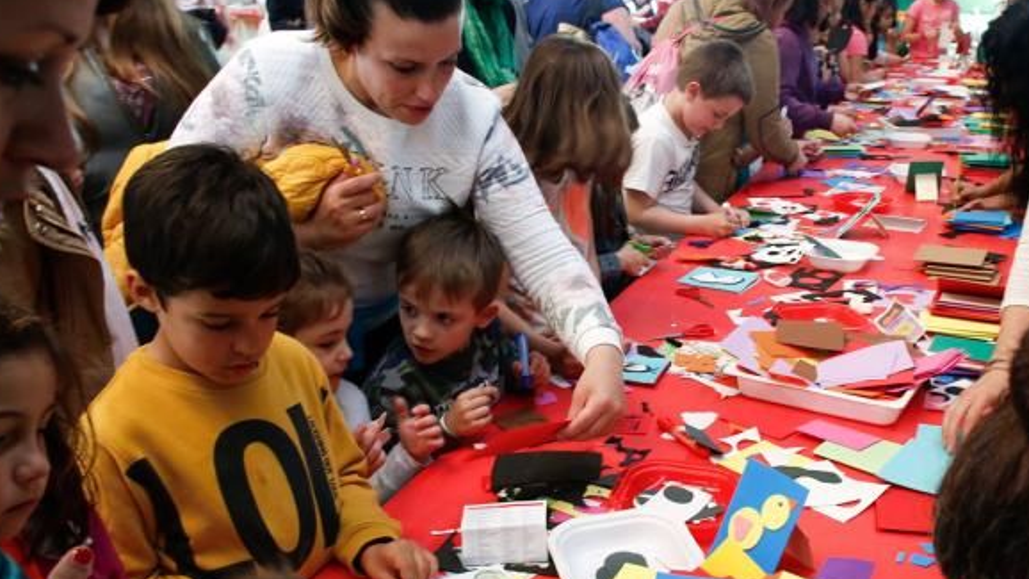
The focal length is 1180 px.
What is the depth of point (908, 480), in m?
1.35
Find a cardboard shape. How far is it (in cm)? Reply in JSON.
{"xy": [762, 513], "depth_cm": 121.3}
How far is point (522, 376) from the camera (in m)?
1.64
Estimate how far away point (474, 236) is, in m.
1.51
